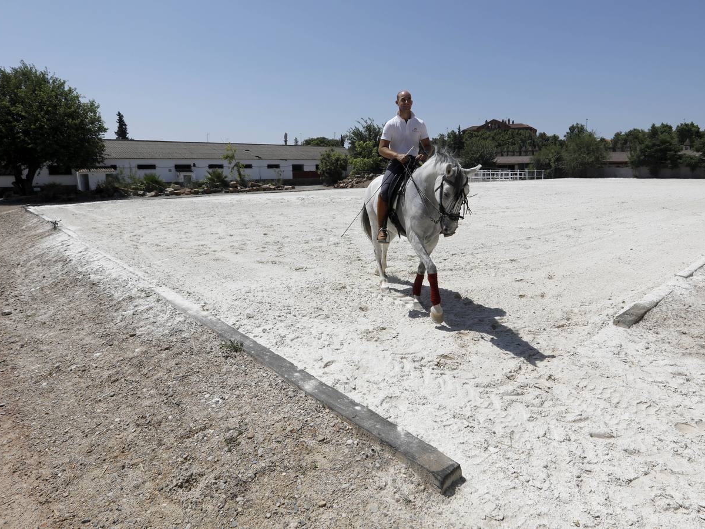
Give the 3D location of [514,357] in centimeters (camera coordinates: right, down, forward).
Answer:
(161, 93, 432)

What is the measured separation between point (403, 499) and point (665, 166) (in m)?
70.5

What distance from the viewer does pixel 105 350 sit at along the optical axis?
4990mm

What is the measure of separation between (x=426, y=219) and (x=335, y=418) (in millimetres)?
2906

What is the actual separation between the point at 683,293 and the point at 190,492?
21.0 ft

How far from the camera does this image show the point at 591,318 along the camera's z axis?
5.28 metres

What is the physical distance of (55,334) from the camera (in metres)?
5.65

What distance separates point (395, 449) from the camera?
2.95 metres

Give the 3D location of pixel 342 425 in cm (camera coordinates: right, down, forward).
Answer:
(-8, 123, 329)

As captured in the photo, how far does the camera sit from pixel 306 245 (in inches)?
410

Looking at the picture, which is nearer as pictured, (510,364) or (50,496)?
(50,496)

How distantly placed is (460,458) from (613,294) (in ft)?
14.6

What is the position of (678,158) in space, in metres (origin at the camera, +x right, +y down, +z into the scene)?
(42.43, -13.83, 56.98)

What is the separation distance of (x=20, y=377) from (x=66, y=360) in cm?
44

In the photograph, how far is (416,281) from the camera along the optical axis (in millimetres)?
5973

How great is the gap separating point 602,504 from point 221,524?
2239 millimetres

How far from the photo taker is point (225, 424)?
3430 mm

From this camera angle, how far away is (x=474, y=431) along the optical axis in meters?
3.18

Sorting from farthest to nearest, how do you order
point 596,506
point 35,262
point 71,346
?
1. point 35,262
2. point 71,346
3. point 596,506

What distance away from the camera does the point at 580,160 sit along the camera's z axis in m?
60.1

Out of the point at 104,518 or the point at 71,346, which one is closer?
the point at 104,518

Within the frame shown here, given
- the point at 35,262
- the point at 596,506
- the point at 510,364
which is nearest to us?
the point at 596,506

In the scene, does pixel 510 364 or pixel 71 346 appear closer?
pixel 510 364
